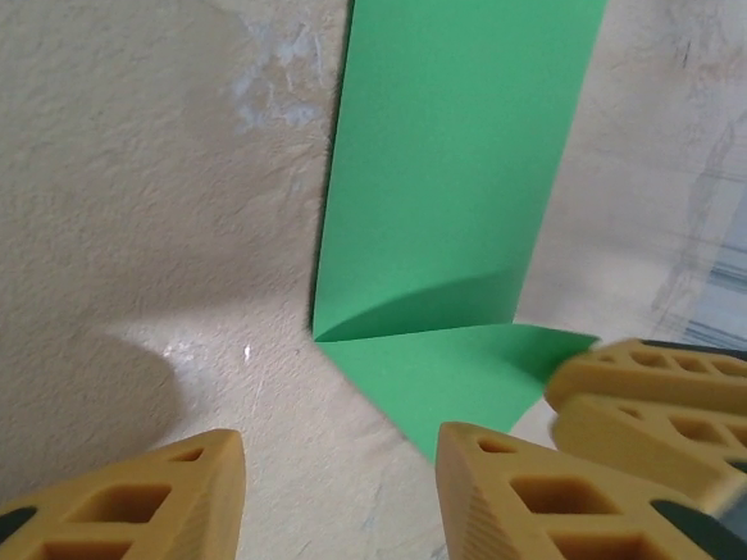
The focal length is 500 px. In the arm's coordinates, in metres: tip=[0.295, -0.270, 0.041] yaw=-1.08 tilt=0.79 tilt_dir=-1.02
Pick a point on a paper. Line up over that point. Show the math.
Paper: at (452, 153)
Spot straight below the gripper: (257, 388)
Error right in the image ≈ 0.064 m
Error up in the image ≈ 0.043 m
Image right, in the arm's axes = (cos(yaw), sin(yaw)) = (cos(-1.08), sin(-1.08)) = (0.471, -0.882)
Image up, in the arm's axes = (-sin(yaw), cos(yaw)) = (0.882, 0.471)
Move = error right · image right + error up · image up = 0.064 · (0.471, -0.882) + 0.043 · (0.882, 0.471) = (0.068, -0.036) m
Goal = tip + move = (0.295, -0.270) + (0.068, -0.036) = (0.363, -0.306) m
Distance to move = √(0.068² + (-0.036)²) = 0.077 m
Lined up to begin with (within 0.02 m)? 0.077 ≥ 0.02, so no
